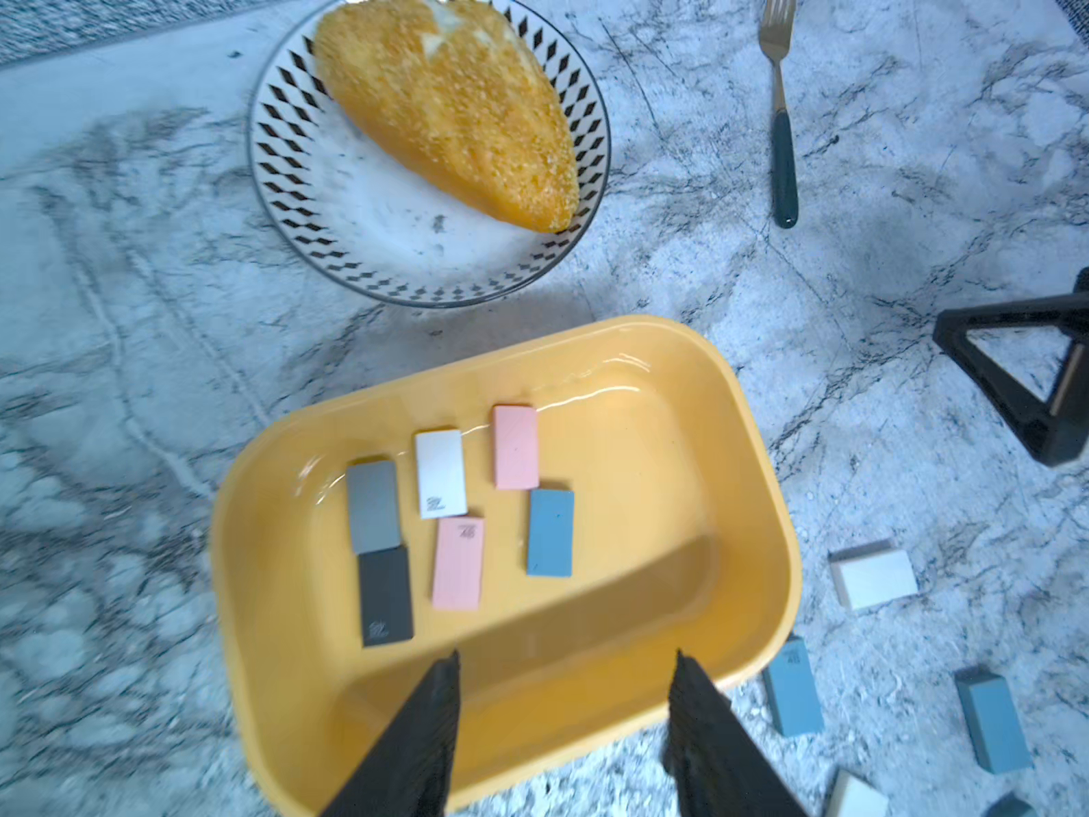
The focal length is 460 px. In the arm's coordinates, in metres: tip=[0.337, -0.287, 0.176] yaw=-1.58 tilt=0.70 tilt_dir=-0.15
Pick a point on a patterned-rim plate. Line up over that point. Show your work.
Patterned-rim plate: at (284, 205)
Spot straight below the gripper: (523, 587)
Gap right in the picture ≈ -0.134 m
Gap up in the picture ≈ 0.192 m
Picture right, in the arm's axes = (cos(yaw), sin(yaw)) = (cos(-1.58), sin(-1.58)) = (-0.009, -1.000)
Picture up, in the arm's axes = (-sin(yaw), cos(yaw)) = (1.000, -0.009)
Move = gap right · picture right + gap up · picture up = -0.134 · (-0.009, -1.000) + 0.192 · (1.000, -0.009) = (0.193, 0.132) m
Goal = tip + move = (0.337, -0.287) + (0.193, 0.132) = (0.530, -0.155) m
Distance to move = √(0.193² + 0.132²) = 0.234 m
Already lined up (within 0.02 m)? 0.234 ≥ 0.02, so no
